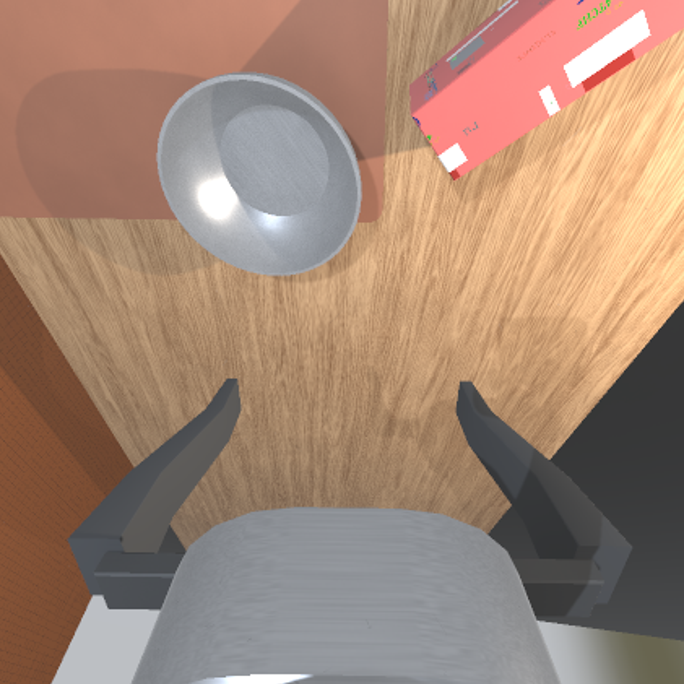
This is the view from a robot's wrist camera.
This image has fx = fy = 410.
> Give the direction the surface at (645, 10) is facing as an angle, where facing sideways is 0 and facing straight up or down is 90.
90 deg
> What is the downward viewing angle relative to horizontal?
44 deg
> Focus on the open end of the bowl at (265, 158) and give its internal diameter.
14.0 centimeters
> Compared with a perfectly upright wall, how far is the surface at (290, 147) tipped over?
90 deg
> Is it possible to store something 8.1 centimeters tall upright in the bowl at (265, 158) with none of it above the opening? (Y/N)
N
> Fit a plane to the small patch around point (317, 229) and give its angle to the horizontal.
52 deg
